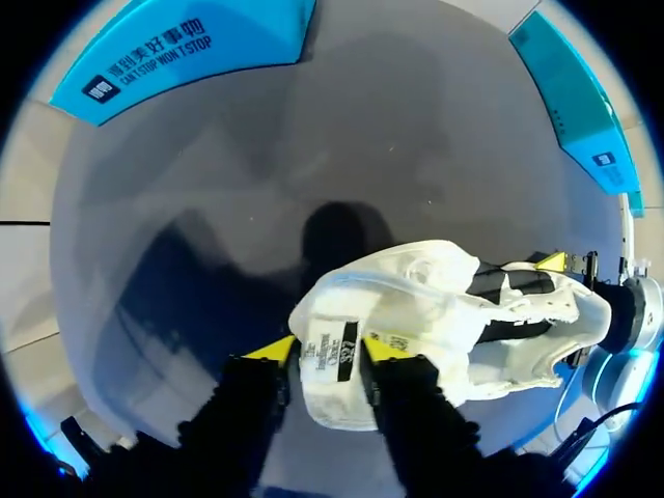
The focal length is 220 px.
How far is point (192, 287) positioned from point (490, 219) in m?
0.287

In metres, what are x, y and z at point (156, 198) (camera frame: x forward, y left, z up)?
(0.164, 0.174, 0.056)

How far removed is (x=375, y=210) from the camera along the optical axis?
0.169 metres

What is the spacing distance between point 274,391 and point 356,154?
0.560 feet

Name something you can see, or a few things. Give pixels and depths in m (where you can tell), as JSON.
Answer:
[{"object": "tongue", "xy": [337, 363], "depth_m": 0.095}, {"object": "shoe", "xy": [466, 312]}]

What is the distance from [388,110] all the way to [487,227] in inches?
5.67

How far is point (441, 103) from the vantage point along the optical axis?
0.539 ft

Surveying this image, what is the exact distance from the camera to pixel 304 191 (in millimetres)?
167

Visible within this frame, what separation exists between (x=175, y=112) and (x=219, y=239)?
0.165 m

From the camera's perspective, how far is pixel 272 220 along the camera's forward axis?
167mm

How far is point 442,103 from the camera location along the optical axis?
16.4 cm

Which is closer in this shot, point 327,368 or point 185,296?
point 327,368

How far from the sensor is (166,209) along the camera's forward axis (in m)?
0.165

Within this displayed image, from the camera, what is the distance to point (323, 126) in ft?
0.540

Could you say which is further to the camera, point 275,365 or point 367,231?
point 367,231

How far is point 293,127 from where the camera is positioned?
0.164 metres

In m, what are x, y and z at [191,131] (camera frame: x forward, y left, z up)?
(0.162, 0.138, 0.123)
